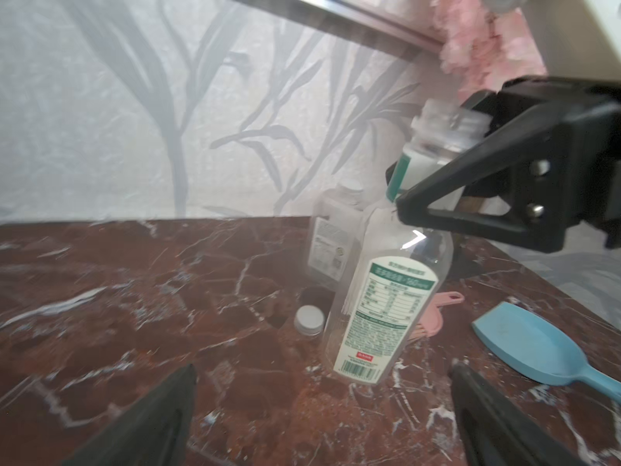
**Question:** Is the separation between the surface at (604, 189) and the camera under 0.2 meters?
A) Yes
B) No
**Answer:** A

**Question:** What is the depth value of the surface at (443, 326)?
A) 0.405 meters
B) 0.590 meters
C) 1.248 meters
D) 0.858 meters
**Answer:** A

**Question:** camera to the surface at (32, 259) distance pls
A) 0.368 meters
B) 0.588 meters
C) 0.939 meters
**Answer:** A

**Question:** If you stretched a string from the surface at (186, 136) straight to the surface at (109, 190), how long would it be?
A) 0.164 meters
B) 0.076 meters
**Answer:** A

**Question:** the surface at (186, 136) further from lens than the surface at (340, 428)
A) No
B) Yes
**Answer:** B

